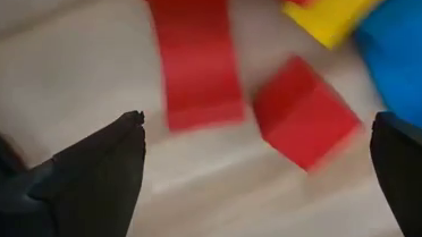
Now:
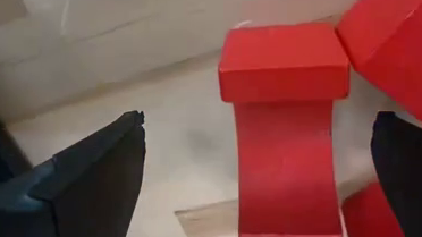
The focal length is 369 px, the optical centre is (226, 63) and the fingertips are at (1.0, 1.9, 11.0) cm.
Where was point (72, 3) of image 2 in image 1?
out of view
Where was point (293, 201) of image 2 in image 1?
[203, 79]
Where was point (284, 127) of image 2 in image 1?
[188, 19]
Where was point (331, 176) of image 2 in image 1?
[231, 52]
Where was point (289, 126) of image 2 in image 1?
[193, 18]
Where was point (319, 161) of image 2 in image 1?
[221, 42]
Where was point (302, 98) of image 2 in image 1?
out of view
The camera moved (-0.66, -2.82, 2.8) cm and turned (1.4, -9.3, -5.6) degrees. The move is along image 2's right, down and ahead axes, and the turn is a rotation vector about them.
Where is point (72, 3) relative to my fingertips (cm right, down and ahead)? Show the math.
Match in image 1: out of view, so can't triangulate
Depth ≈ 11.2 cm
Right of the camera = (x - centre x) × depth / focal length = (72 - 226) × 11.2 / 369 = -4.7 cm
Down from the camera = (y - centre y) × depth / focal length = (3 - 63) × 11.2 / 369 = -1.8 cm
Offset = (right, down, depth) - fingertips = (-4.7, -1.8, 11.2) - (1.0, 1.9, 11.0) = (-5.7, -3.7, 0.2) cm
Would closing now pinch that exact spot? no
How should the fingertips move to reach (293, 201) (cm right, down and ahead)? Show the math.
Match in image 1: (203, 79)
Lens distortion: small
Corrected for the turn = (203, 79) rotated by (-1.4, 9.3, 5.6) degrees = (261, 89)
Disparity in y = 89 - 201 = -112 px
Pixels from centre = 89 - 63 = 26 px
Depth = (focal length × move down - pixels from centre × move ahead) / disparity = (369 × (-2.82) - 26 × 2.8) / (-112) = (-1040.58 - 72.8) / (-112) = -1113.38 / (-112) = 9.9 cm
Right of the camera = (x - centre x) × depth / focal length = (293 - 226) × 9.9 / 369 = 1.8 cm
Down from the camera = (y - centre y) × depth / focal length = (201 - 63) × 9.9 / 369 = 3.7 cm
Offset = (right, down, depth) - fingertips = (1.8, 3.7, 9.9) - (1.0, 1.9, 11.0) = (0.8, 1.8, -1.1) cm
Would closing now pinch that exact spot? maybe
